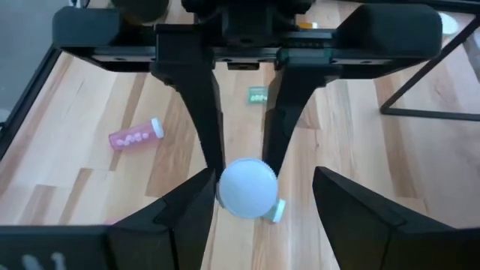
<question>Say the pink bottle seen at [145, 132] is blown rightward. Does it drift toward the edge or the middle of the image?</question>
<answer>The middle.</answer>
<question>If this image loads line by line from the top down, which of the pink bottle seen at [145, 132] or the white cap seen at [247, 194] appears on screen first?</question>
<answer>The pink bottle.</answer>
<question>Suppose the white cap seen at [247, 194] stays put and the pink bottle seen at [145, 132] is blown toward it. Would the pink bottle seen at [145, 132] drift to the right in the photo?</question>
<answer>Yes.</answer>
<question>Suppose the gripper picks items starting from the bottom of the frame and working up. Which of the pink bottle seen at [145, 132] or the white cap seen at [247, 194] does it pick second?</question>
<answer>The pink bottle.</answer>
